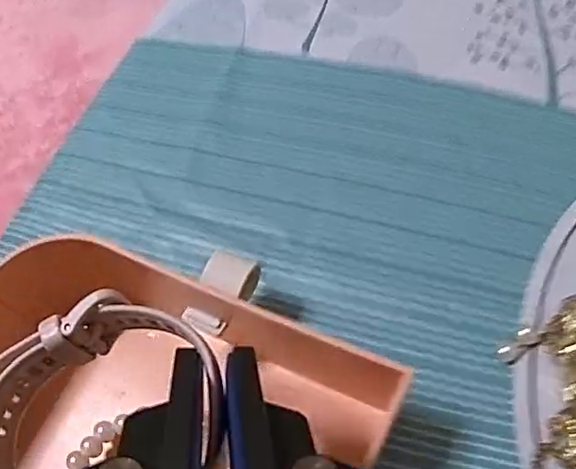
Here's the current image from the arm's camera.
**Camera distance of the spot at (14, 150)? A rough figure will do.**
43 cm

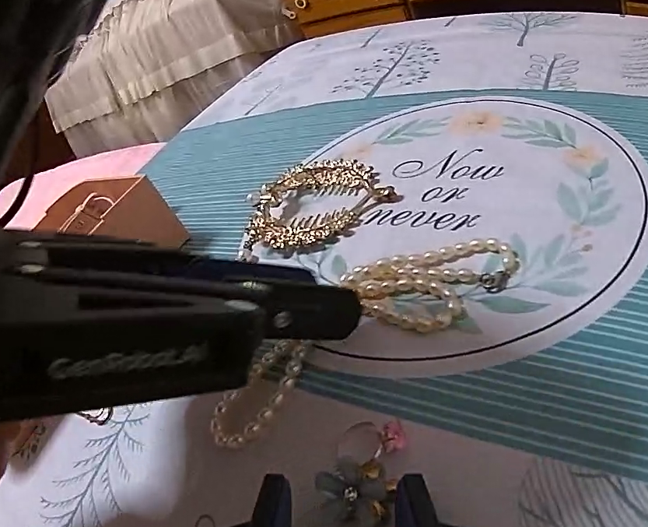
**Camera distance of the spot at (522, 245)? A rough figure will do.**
17 cm

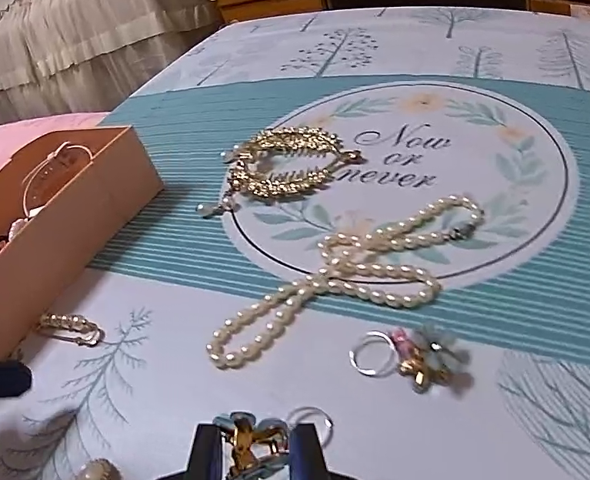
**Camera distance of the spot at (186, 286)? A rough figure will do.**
22 cm

